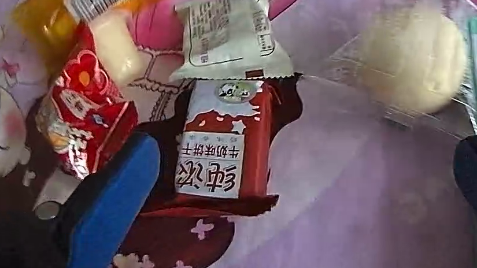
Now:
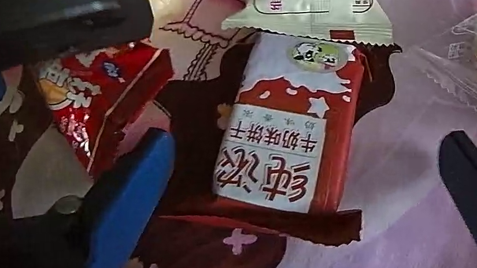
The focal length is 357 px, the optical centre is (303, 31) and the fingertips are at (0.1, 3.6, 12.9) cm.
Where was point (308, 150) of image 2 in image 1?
[234, 156]
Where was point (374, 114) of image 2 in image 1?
[288, 127]
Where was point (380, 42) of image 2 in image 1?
[284, 75]
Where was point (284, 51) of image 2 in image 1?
[213, 91]
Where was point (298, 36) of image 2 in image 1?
[222, 79]
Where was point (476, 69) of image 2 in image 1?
[356, 86]
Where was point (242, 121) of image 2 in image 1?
[189, 142]
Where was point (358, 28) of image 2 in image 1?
[266, 67]
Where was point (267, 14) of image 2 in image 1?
[199, 66]
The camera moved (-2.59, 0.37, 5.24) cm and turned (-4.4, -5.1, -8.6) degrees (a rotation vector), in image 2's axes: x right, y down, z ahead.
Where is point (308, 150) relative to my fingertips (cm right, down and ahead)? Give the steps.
Match in image 1: (234, 156)
Lens distortion: too large to triangulate
Depth ≈ 10.4 cm
Right of the camera = (x - centre x) · depth / focal length = (308 - 303) · 10.4 / 357 = 0.1 cm
Down from the camera = (y - centre y) · depth / focal length = (150 - 31) · 10.4 / 357 = 3.5 cm
Offset = (right, down, depth) - fingertips = (0.1, 3.5, 10.4) - (0.1, 3.6, 12.9) = (0.0, -0.1, -2.5) cm
Between the fingers? yes
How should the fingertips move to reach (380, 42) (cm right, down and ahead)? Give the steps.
Match in image 1: (284, 75)
Lens distortion: small
Corrected for the turn = (284, 75) rotated by (4.4, 5.1, 8.6) degrees = (311, 46)
Shift in x = 311 - 380 = -69 px
Pixels from centre = 311 - 303 = 8 px
Depth = (focal length · move right - pixels from centre · move ahead) / shift = (357 · (-2.59) - 8 · 5.24) / (-69) = (-924.63 - 41.92) / (-69) = -966.55 / (-69) = 14.0 cm
Right of the camera = (x - centre x) · depth / focal length = (380 - 303) · 14.0 / 357 = 3.0 cm
Down from the camera = (y - centre y) · depth / focal length = (42 - 31) · 14.0 / 357 = 0.4 cm
Offset = (right, down, depth) - fingertips = (3.0, 0.4, 14.0) - (0.1, 3.6, 12.9) = (2.9, -3.2, 1.1) cm
Between the fingers? no
